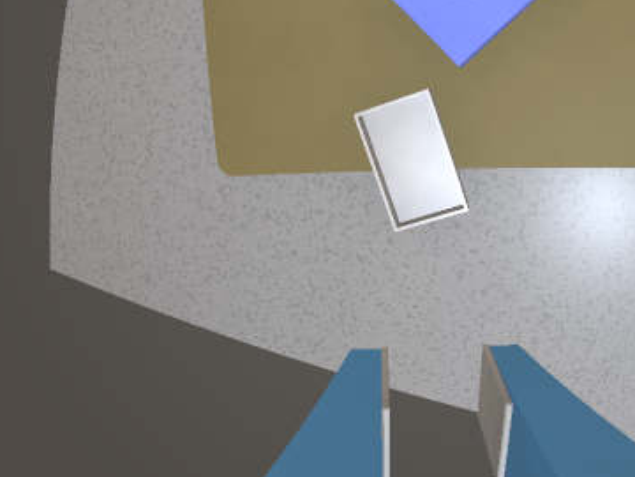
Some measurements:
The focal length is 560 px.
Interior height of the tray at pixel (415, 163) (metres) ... 0.014 m
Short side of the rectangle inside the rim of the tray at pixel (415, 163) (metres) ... 0.051 m
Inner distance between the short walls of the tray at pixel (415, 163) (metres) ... 0.085 m
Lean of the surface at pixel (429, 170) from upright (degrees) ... 90°
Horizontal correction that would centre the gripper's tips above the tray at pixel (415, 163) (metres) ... 0.043 m
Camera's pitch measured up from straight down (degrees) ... 24°
